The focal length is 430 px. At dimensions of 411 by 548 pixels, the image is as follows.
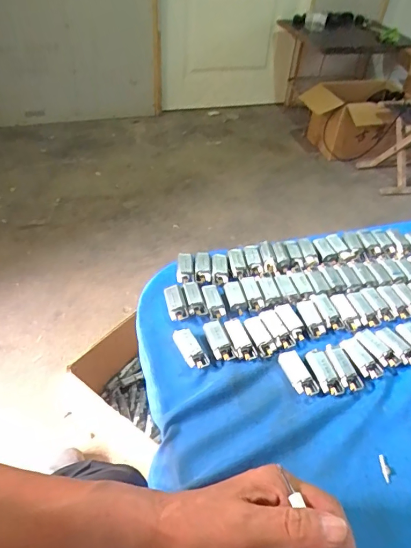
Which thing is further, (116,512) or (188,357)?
(188,357)

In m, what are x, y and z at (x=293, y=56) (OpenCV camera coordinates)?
(0.443, -1.102, 2.149)

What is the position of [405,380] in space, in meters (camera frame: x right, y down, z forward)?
(0.195, 0.104, 0.414)

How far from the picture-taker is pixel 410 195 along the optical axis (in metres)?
1.81

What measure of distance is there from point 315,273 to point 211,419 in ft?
0.73

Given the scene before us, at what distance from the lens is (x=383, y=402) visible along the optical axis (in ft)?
1.29

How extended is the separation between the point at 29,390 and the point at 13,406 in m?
0.05

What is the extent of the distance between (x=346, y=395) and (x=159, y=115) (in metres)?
2.11

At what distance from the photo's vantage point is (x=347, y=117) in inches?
71.59

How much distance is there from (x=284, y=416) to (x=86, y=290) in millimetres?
1063

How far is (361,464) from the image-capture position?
0.35m

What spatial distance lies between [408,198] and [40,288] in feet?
4.95

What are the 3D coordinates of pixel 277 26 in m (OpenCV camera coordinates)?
(0.370, -1.269, 2.181)

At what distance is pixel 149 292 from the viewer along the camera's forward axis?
478 mm

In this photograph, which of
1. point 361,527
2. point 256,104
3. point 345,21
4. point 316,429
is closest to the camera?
point 361,527

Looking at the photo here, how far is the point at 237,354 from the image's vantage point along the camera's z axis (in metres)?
0.42

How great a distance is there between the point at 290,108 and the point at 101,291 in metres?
1.62

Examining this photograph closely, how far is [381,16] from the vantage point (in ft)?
7.42

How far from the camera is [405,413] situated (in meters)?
0.39

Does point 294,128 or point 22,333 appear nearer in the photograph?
point 22,333

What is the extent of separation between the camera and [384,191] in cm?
178.4

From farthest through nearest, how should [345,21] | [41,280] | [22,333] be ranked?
[345,21]
[41,280]
[22,333]

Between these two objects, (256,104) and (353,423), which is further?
(256,104)
